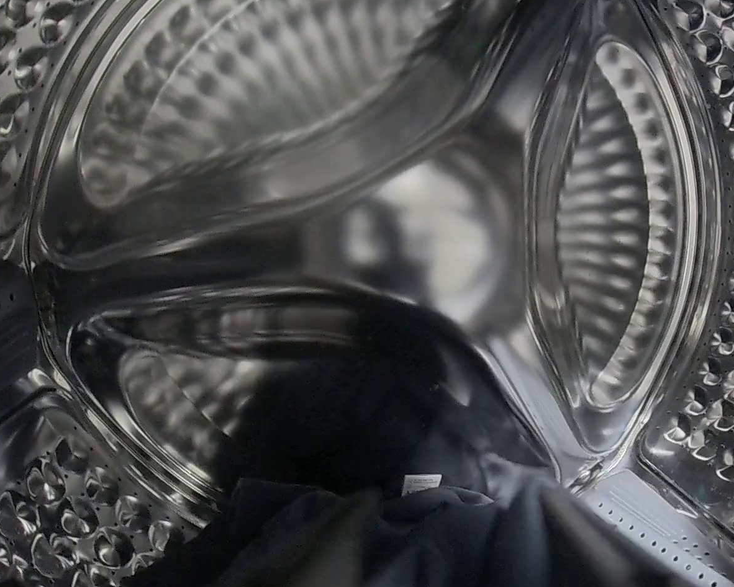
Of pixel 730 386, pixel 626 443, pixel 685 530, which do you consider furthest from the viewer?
pixel 626 443

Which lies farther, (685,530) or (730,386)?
(730,386)

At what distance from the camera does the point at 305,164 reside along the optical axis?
0.15 metres

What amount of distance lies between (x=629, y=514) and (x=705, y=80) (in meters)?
0.35

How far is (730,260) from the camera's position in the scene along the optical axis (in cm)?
15.2

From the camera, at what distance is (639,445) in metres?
0.19

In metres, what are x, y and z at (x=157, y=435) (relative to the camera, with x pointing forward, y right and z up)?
(0.195, -0.147, -0.090)

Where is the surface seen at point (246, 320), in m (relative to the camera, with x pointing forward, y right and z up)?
(0.181, -0.068, -0.014)

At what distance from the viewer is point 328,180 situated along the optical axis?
0.15m

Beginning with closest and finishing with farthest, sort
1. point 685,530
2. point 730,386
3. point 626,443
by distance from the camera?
1. point 685,530
2. point 730,386
3. point 626,443

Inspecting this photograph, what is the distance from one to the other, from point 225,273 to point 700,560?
0.32 m

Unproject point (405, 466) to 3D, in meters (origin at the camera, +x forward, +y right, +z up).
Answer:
(0.223, 0.024, -0.130)

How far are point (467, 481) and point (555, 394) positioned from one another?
9.7 centimetres

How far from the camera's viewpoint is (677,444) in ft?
0.54

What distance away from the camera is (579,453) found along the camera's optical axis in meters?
0.20

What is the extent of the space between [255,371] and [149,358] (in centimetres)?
7.3

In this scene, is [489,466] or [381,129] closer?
[381,129]

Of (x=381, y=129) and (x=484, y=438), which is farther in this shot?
(x=484, y=438)

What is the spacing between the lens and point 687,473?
14.4 centimetres

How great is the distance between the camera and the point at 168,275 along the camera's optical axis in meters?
0.18

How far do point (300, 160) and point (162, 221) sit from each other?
8.5 centimetres

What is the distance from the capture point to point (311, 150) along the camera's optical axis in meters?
0.15

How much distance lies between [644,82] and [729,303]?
194 millimetres
